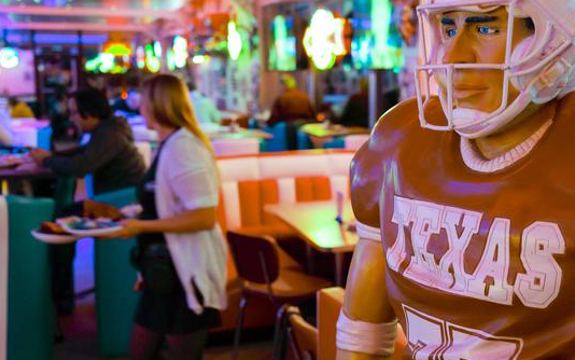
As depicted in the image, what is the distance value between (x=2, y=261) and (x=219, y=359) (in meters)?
1.28

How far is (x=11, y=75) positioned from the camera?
19.9 m

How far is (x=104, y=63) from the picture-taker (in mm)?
24703

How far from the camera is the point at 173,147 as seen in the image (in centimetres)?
271

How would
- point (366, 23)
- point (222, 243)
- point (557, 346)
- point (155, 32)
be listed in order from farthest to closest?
1. point (155, 32)
2. point (366, 23)
3. point (222, 243)
4. point (557, 346)

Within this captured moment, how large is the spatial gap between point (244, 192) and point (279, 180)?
248 mm

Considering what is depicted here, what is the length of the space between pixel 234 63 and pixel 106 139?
28.0ft

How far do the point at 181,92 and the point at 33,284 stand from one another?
147 centimetres

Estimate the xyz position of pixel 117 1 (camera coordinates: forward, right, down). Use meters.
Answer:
(14.57, -3.27, -3.45)

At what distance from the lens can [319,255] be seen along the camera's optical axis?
4460 mm

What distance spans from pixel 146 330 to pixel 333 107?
737 centimetres

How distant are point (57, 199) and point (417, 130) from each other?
5072mm

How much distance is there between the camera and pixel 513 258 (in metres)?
0.91

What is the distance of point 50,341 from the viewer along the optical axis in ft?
12.9

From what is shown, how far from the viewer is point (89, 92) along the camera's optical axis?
14.6 feet

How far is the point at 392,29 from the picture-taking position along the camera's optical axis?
7006 mm

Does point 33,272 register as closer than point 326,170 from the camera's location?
Yes

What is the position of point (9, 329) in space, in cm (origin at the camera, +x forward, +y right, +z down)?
(362, -133, 72)

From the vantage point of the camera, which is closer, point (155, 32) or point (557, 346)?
point (557, 346)

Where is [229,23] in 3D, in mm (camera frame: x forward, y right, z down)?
(11437, -877, -2407)

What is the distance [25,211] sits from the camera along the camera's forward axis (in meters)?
3.58

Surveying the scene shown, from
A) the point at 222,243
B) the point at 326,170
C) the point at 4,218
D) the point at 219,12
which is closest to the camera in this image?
the point at 222,243

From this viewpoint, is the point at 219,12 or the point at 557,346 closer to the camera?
the point at 557,346
